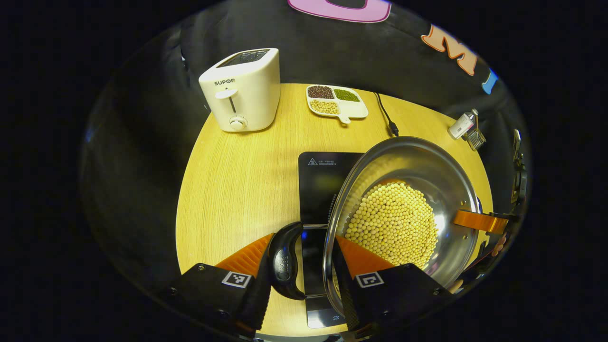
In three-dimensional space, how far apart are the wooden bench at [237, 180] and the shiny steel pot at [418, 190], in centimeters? roughly 30.4 cm
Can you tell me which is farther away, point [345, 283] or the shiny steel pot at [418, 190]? The shiny steel pot at [418, 190] sits farther back.
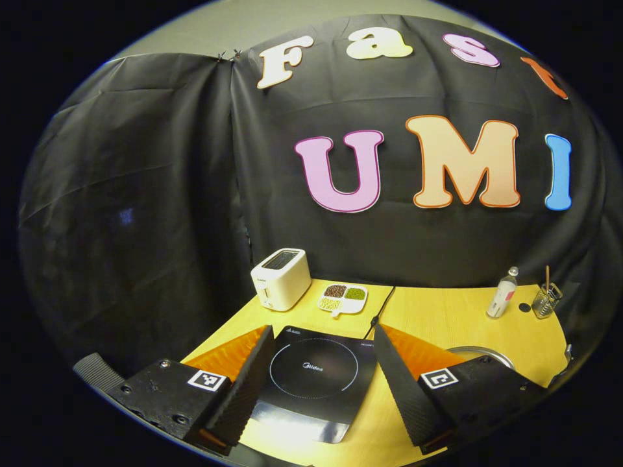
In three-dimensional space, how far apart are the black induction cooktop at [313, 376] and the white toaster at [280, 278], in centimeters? roughly 32.9 cm
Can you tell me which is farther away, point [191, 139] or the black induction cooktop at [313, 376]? Point [191, 139] sits farther back.
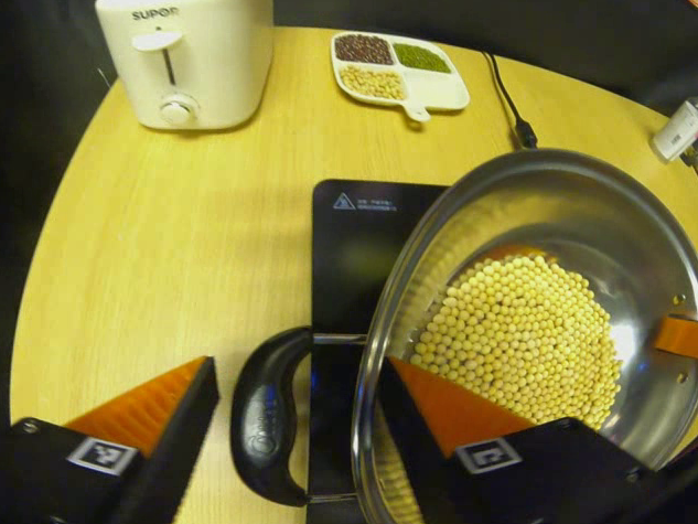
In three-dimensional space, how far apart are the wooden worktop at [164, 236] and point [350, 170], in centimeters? roughly 17.2 cm
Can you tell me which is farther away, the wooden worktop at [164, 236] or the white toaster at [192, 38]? The wooden worktop sits farther back.
